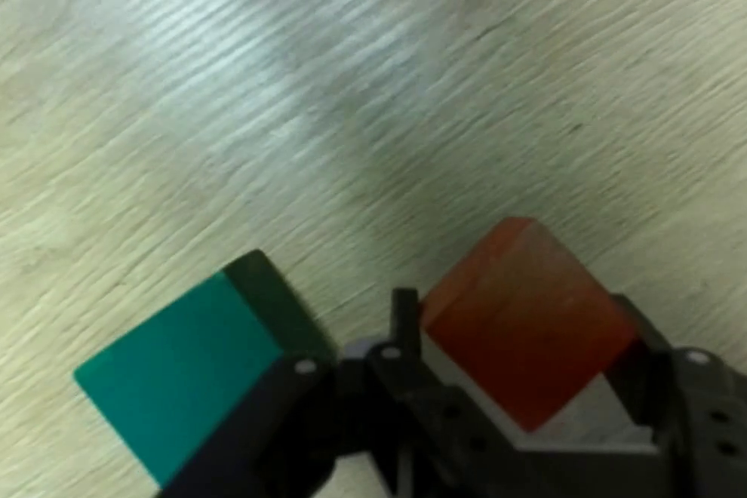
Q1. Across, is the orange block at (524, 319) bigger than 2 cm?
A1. Yep.

